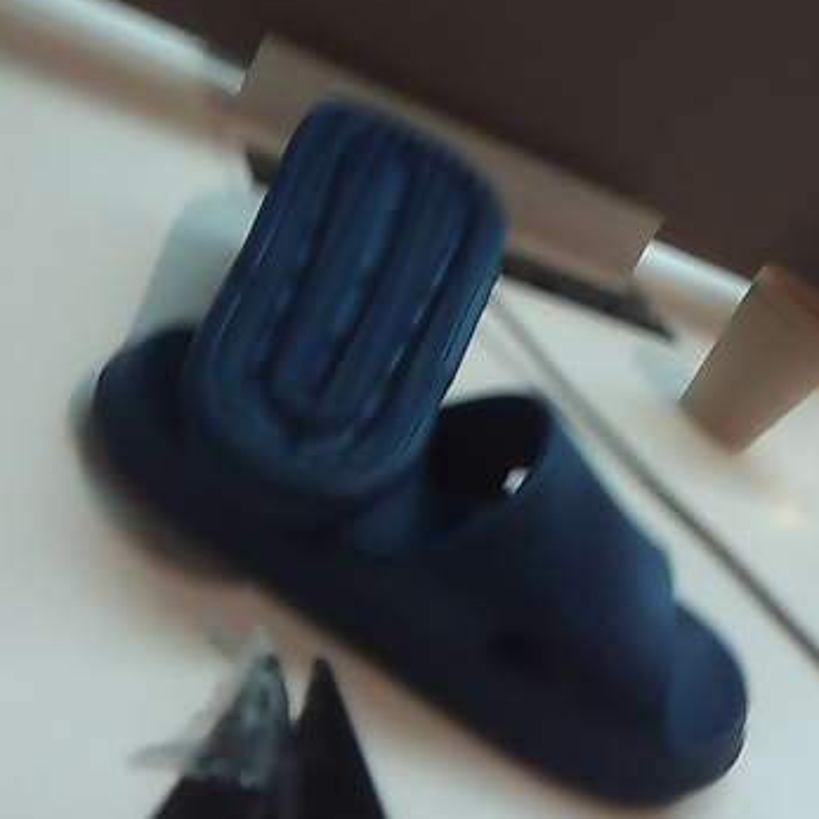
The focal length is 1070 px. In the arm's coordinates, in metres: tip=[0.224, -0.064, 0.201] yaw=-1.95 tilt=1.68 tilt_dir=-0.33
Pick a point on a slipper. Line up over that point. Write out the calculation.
Slipper: pixel (454, 539)
Going straight down, the gripper lands: below the picture
Error right in the picture ≈ 0.098 m
Error up in the picture ≈ 0.236 m
Picture right, in the arm's axes = (cos(yaw), sin(yaw)) = (cos(-1.95), sin(-1.95)) = (-0.370, -0.929)
Picture up, in the arm's axes = (-sin(yaw), cos(yaw)) = (0.929, -0.370)
Move = error right * picture right + error up * picture up = 0.098 * (-0.370, -0.929) + 0.236 * (0.929, -0.370) = (0.183, -0.178) m
Goal = tip + move = (0.224, -0.064) + (0.183, -0.178) = (0.407, -0.242) m
Length of the move = sqrt(0.183^2 + (-0.178)^2) = 0.255 m
Already lined up (within 0.02 m)? 0.255 >= 0.02, so no
